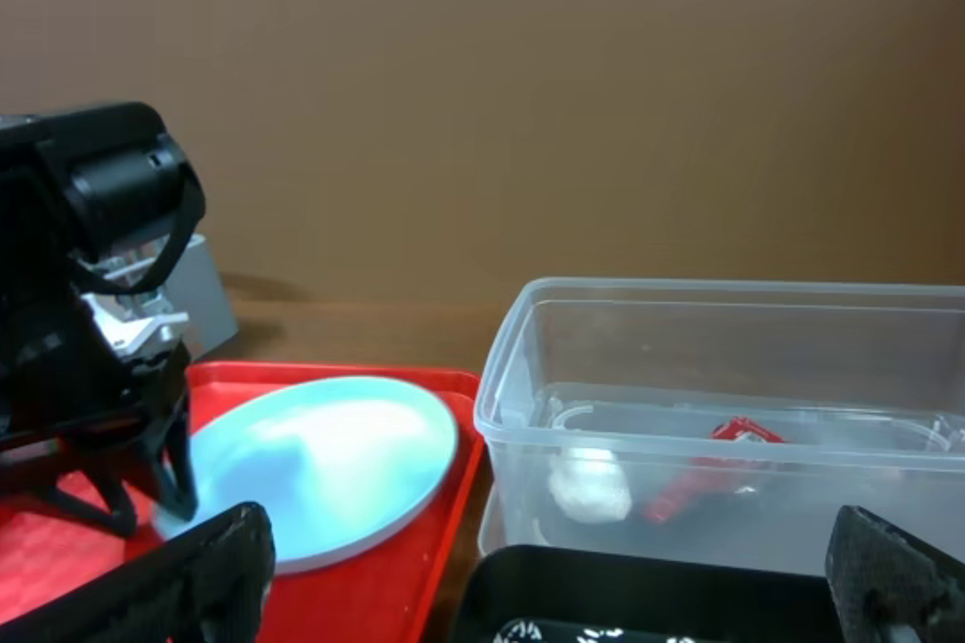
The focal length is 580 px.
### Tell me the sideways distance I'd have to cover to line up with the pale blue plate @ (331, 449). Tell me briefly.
Probably 155mm to the left.

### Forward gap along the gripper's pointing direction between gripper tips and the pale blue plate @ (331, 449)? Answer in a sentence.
I'd say 257mm.

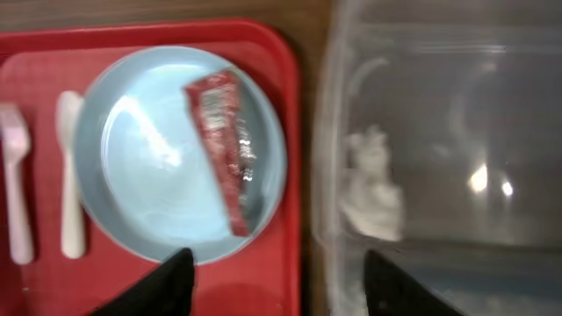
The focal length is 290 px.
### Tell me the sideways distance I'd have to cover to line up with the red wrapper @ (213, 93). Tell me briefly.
Probably 52mm to the left.

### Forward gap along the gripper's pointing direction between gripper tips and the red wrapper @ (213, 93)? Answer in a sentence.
I'd say 154mm.

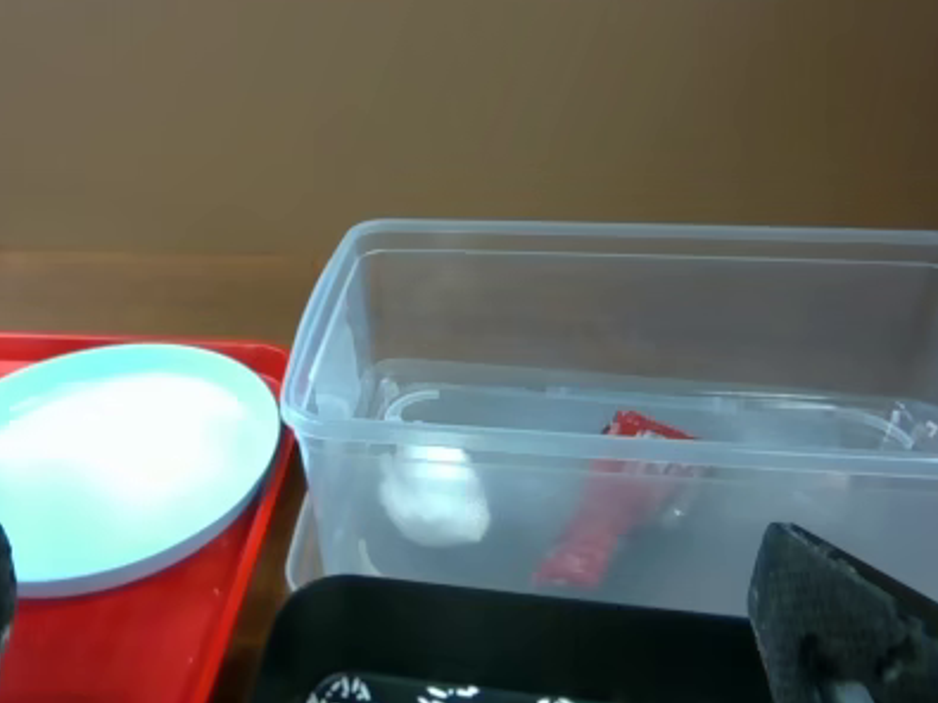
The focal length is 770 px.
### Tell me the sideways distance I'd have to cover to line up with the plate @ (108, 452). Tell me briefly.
Probably 144mm to the left.

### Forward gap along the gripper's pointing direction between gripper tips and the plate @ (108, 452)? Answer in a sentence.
I'd say 252mm.

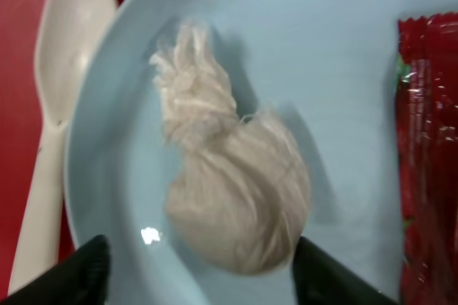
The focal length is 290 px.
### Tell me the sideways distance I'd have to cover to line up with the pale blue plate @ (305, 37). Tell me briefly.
Probably 35mm to the right.

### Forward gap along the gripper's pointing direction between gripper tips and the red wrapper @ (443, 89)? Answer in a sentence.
I'd say 16mm.

